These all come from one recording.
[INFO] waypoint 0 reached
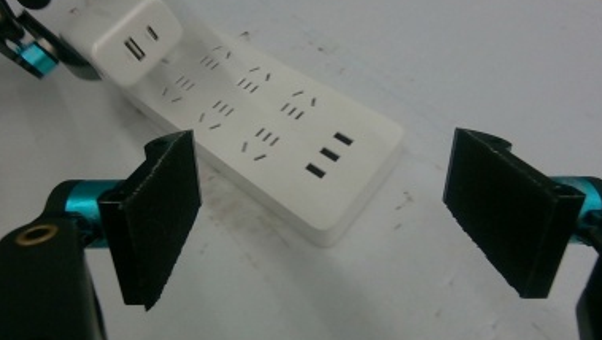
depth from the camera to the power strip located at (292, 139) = 21.9 cm.
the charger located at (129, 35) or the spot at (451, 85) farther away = The spot at (451, 85).
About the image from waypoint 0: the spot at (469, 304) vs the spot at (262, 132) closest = The spot at (469, 304).
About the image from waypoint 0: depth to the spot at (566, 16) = 28.3 cm.
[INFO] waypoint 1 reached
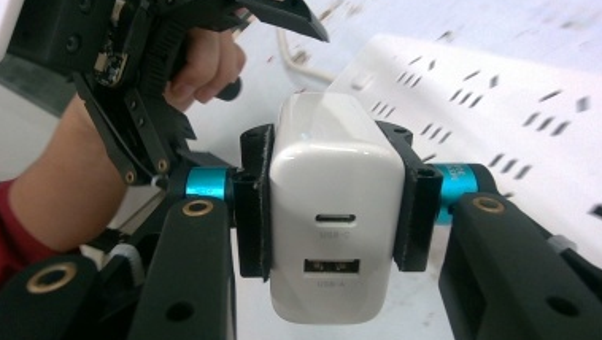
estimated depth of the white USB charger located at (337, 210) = 8.7 cm.
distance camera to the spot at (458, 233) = 7.8 cm.
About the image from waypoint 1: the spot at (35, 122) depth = 173.5 cm.
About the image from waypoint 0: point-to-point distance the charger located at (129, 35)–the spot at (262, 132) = 9.3 cm.
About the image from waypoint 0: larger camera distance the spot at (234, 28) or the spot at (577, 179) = The spot at (234, 28).
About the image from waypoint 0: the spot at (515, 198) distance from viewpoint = 8.5 cm.
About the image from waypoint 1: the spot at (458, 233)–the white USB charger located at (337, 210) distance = 2.8 cm.
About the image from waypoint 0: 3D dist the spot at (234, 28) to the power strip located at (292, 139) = 16.6 cm.
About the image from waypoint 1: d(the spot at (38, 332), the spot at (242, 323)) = 20.3 cm.
